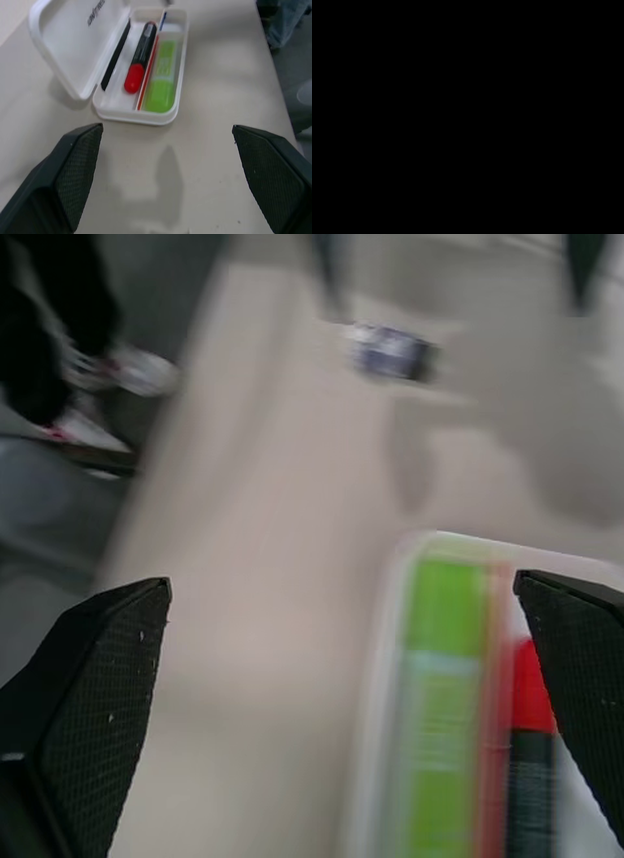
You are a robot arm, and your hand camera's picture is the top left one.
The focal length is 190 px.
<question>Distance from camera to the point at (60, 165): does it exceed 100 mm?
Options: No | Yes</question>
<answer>No</answer>
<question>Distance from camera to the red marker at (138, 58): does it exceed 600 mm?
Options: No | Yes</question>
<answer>No</answer>
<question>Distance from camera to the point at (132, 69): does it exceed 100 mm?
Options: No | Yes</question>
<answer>Yes</answer>
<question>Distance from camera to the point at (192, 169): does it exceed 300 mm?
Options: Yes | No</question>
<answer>No</answer>
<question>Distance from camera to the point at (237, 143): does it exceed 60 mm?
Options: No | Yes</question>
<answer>Yes</answer>
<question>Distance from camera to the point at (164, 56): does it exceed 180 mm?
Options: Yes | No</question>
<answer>Yes</answer>
